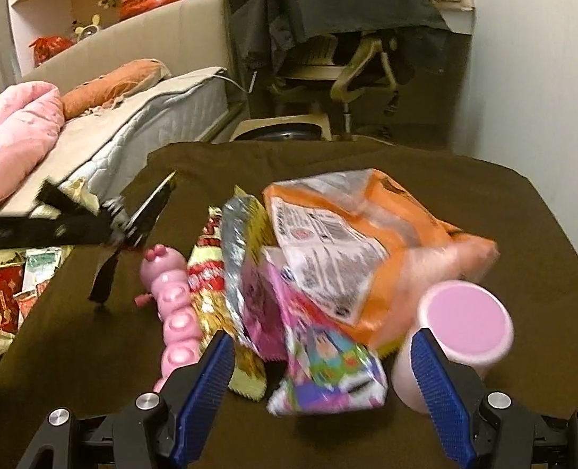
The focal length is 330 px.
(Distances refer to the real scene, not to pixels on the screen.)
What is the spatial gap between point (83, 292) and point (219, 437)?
18.2 centimetres

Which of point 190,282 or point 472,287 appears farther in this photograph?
point 190,282

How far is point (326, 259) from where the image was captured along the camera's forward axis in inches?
7.78

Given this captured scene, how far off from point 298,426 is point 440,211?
247 mm

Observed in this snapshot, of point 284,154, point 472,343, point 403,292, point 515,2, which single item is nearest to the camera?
point 472,343

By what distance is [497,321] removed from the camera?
0.131 m

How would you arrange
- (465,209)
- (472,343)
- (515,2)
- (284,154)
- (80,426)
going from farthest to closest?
(515,2) > (284,154) > (465,209) > (472,343) > (80,426)

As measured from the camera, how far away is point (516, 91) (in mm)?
673

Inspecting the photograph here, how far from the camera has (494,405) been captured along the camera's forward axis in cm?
6.1

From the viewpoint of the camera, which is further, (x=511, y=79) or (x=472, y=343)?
(x=511, y=79)

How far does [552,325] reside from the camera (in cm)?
18.9

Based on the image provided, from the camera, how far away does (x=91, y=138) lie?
0.655 m

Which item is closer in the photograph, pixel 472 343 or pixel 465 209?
pixel 472 343

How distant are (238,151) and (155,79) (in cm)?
94.9

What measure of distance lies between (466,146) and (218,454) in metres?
1.376

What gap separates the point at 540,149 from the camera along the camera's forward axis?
58.2 cm

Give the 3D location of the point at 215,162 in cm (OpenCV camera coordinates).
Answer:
(-9.3, -9.1, 40.2)

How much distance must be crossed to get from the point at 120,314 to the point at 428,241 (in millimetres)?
233

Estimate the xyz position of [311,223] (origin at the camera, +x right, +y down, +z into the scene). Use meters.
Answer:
(0.016, -0.008, 0.229)

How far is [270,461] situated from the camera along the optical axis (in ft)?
0.474

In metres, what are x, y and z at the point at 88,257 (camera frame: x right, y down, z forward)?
(-0.203, 0.019, 0.285)

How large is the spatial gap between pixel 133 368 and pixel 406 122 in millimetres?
1697

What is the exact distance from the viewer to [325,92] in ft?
4.527
